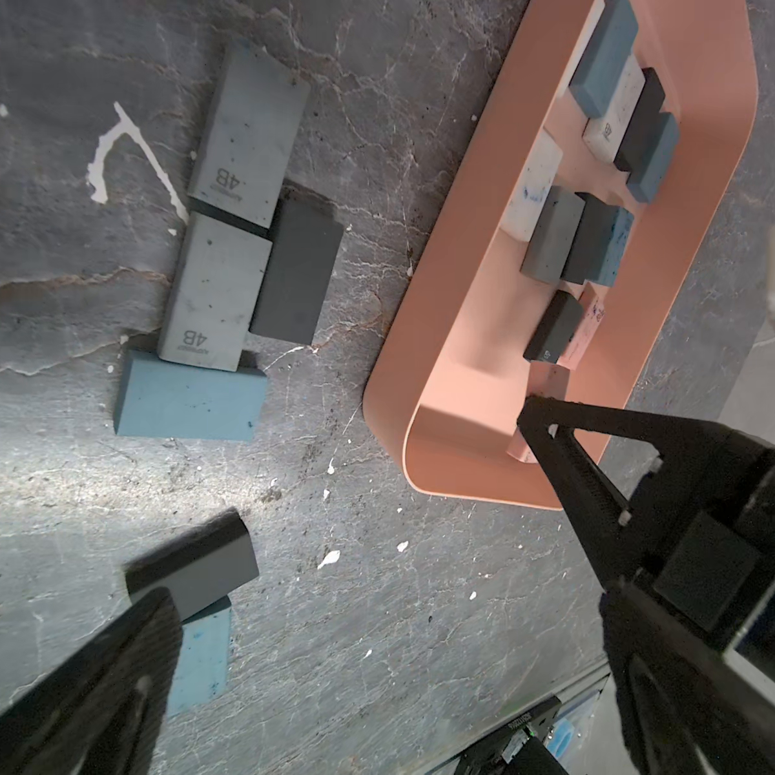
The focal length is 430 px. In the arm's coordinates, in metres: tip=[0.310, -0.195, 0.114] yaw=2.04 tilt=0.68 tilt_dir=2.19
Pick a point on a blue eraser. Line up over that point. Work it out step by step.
Blue eraser: pixel (176, 402)
Where the gripper would land: (242, 443)
Error right in the picture ≈ -0.018 m
Error up in the picture ≈ 0.022 m
Picture right, in the arm's axes = (cos(yaw), sin(yaw)) = (cos(2.04), sin(2.04)) = (-0.452, 0.892)
Picture up, in the arm's axes = (-sin(yaw), cos(yaw)) = (-0.892, -0.452)
Move = error right × picture right + error up × picture up = -0.018 × (-0.452, 0.892) + 0.022 × (-0.892, -0.452) = (-0.011, -0.026) m
Target = tip + move = (0.310, -0.195) + (-0.011, -0.026) = (0.299, -0.221) m
Length of the move = √((-0.011)² + (-0.026)²) = 0.028 m
Already lined up (within 0.02 m)? 0.028 ≥ 0.02, so no
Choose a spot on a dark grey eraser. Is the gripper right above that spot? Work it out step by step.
Dark grey eraser: pixel (305, 235)
Where the gripper would land: (242, 443)
Error right in the picture ≈ 0.031 m
Error up in the picture ≈ 0.067 m
Picture right, in the arm's axes = (cos(yaw), sin(yaw)) = (cos(2.04), sin(2.04)) = (-0.452, 0.892)
Picture up, in the arm's axes = (-sin(yaw), cos(yaw)) = (-0.892, -0.452)
Move = error right × picture right + error up × picture up = 0.031 × (-0.452, 0.892) + 0.067 × (-0.892, -0.452) = (-0.074, -0.003) m
Target = tip + move = (0.310, -0.195) + (-0.074, -0.003) = (0.236, -0.198) m
Length of the move = √((-0.074)² + (-0.003)²) = 0.074 m
Lined up (within 0.02 m)? 0.074 ≥ 0.02, so no
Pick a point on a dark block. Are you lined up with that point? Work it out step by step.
Dark block: pixel (641, 130)
Where the gripper would land: (242, 443)
Error right in the picture ≈ 0.243 m
Error up in the picture ≈ 0.109 m
Picture right, in the arm's axes = (cos(yaw), sin(yaw)) = (cos(2.04), sin(2.04)) = (-0.452, 0.892)
Picture up, in the arm's axes = (-sin(yaw), cos(yaw)) = (-0.892, -0.452)
Move = error right × picture right + error up × picture up = 0.243 × (-0.452, 0.892) + 0.109 × (-0.892, -0.452) = (-0.207, 0.167) m
Target = tip + move = (0.310, -0.195) + (-0.207, 0.167) = (0.103, -0.028) m
Length of the move = √((-0.207)² + 0.167²) = 0.266 m
Lined up (within 0.02 m)? 0.266 ≥ 0.02, so no
